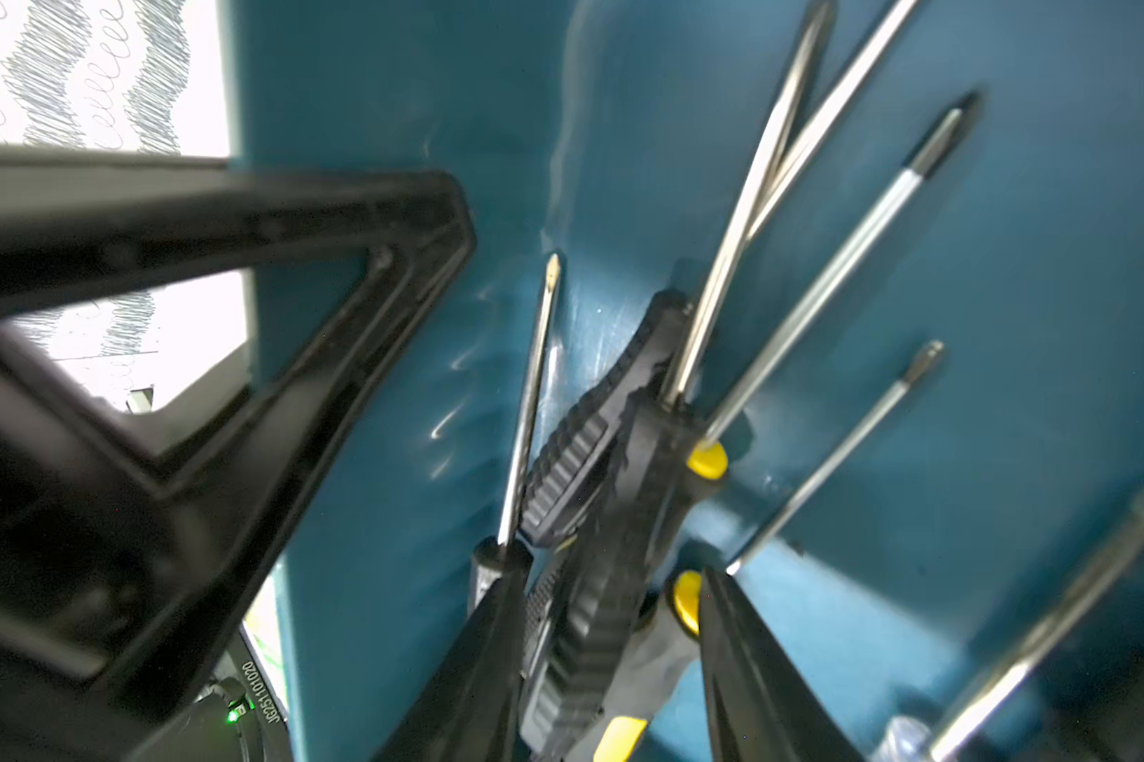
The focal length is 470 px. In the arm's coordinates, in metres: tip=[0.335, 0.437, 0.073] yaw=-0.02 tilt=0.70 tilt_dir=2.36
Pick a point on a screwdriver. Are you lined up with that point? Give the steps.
Screwdriver: pixel (609, 598)
Spot straight below the gripper: (608, 604)
Offset right in the image ≈ 0.000 m
Offset up in the image ≈ 0.001 m
Image right, in the arm's axes = (cos(yaw), sin(yaw)) = (cos(-0.02), sin(-0.02)) = (1.000, -0.020)
Image up, in the arm's axes = (-sin(yaw), cos(yaw)) = (0.020, 1.000)
Move = offset right · image right + offset up · image up = 0.000 · (1.000, -0.020) + 0.001 · (0.020, 1.000) = (0.000, 0.001) m
New position = tip + move = (0.335, 0.437) + (0.000, 0.001) = (0.335, 0.438) m
Distance to move = √(0.000² + 0.001²) = 0.001 m
Lined up (within 0.02 m)? 0.001 < 0.02, so yes
